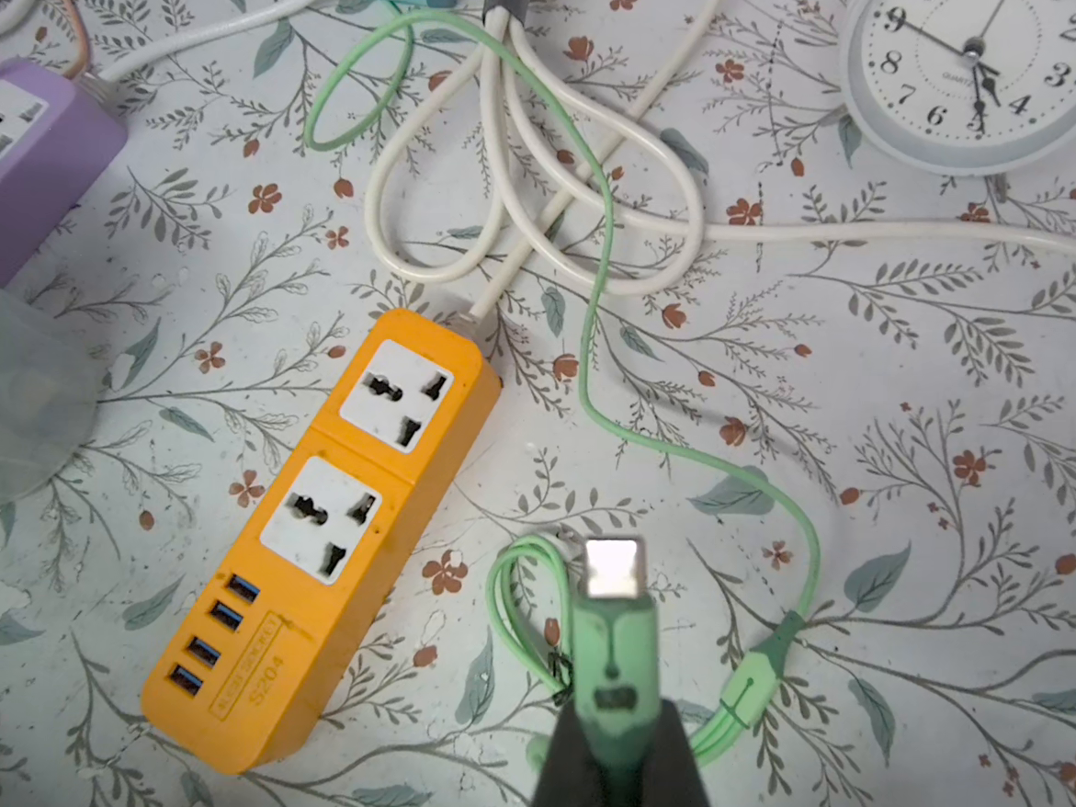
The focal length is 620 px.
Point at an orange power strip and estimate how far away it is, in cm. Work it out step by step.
Location: (237, 690)
Opposite edges: (260, 505), (392, 584)
Size in the image = √((392 - 260)² + (584 - 505)²) = 154 px
True size ≈ 5.5 cm
Depth = focal length · true size / size in the image = 620 · 5.5 / 154 = 22.1 cm
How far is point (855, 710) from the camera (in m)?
0.229
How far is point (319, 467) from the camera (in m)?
0.232
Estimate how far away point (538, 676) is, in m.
0.235
